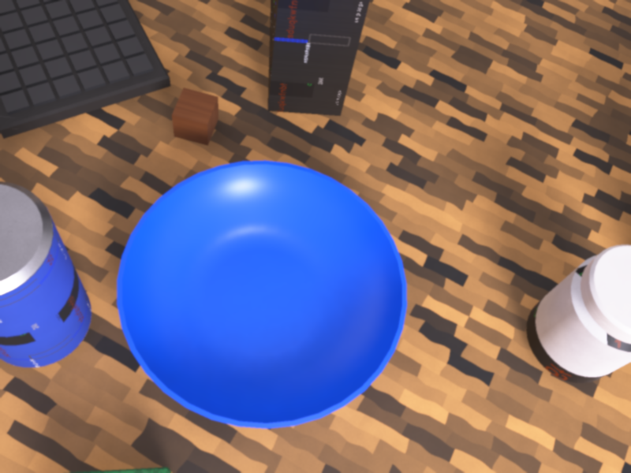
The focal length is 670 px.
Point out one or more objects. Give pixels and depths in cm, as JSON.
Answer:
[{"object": "cube", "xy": [195, 116], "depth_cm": 49.2}, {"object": "bowl", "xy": [262, 294], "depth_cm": 45.9}]

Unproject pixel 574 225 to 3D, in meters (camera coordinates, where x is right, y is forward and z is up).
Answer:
(0.201, 0.521, 0.008)

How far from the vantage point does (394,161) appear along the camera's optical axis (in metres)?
0.528

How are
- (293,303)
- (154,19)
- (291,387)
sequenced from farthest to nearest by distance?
(154,19), (293,303), (291,387)

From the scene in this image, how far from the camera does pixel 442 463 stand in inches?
16.76

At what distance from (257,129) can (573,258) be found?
262mm

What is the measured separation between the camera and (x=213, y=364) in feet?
1.410

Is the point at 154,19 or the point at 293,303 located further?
the point at 154,19

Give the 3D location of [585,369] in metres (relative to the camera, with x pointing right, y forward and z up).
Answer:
(0.173, 0.431, -0.085)

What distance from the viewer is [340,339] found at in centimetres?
44.7

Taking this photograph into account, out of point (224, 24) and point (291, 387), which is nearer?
point (291, 387)

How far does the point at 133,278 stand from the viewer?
0.427 meters

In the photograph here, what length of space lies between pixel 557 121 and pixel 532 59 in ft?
0.222

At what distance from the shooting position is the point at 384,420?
434mm

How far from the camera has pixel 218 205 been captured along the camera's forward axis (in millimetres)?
471

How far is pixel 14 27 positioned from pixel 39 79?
0.056 metres

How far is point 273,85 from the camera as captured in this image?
0.507 meters

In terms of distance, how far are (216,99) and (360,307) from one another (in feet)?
0.619
